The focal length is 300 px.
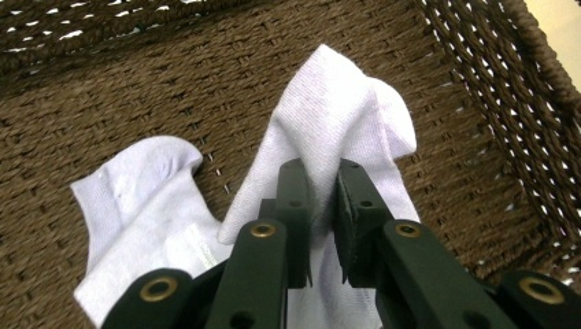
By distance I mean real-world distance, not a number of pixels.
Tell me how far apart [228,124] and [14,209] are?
0.134 meters

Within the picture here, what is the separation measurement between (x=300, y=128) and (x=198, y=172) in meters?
0.111

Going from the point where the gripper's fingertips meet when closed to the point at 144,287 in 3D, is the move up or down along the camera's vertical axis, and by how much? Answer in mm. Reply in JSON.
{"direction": "down", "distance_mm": 17}

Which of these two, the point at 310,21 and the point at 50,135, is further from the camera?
the point at 310,21

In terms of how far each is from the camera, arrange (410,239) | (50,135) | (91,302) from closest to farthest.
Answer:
1. (410,239)
2. (91,302)
3. (50,135)

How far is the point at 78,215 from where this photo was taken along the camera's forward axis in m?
0.178

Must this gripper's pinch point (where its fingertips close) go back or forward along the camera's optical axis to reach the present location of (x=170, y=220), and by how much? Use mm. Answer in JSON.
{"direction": "forward", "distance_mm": 61}

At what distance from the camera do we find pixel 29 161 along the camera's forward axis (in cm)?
17.8

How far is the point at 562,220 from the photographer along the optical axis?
19.4cm

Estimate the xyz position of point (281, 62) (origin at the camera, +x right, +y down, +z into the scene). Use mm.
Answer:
(-7, -72, 210)

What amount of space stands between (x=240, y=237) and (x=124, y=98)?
0.168 metres

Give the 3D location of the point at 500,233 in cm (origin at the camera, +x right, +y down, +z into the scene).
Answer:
(14.9, 4.9, 21.0)

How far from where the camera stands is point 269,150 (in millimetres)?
116

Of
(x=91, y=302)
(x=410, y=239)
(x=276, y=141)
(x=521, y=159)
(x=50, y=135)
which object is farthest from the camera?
(x=521, y=159)

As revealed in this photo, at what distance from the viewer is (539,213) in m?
0.209

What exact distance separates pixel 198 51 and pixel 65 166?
11.1 cm

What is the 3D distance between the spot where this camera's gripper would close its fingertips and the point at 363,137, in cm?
2.5

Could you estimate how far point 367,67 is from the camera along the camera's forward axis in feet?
0.709

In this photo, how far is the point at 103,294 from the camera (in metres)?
0.155

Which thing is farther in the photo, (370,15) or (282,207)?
(370,15)

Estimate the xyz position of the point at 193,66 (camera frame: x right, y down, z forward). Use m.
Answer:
(-0.066, -0.067, 0.202)

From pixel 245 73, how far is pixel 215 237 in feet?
0.366

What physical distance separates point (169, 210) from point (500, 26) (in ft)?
0.735

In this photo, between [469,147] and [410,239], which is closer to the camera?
[410,239]

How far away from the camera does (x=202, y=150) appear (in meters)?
0.194

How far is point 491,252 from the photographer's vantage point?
0.207m

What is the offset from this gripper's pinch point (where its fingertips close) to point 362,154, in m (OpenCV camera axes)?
(0.019, -0.011, 0.004)
